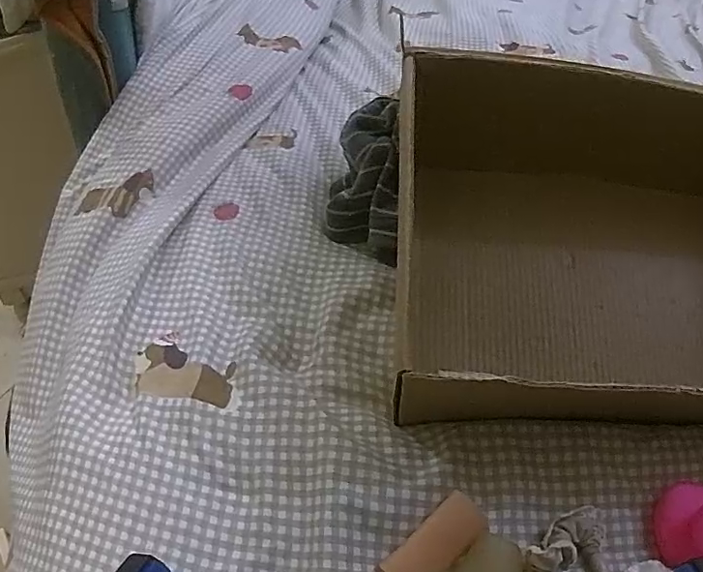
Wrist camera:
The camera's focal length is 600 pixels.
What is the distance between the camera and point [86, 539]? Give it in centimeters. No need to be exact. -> 26
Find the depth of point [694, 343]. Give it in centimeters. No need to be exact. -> 33
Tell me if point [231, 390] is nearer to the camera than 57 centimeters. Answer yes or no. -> yes
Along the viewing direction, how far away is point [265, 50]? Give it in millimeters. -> 630
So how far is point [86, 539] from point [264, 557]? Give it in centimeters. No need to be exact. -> 9
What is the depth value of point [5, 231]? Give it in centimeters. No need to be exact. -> 90
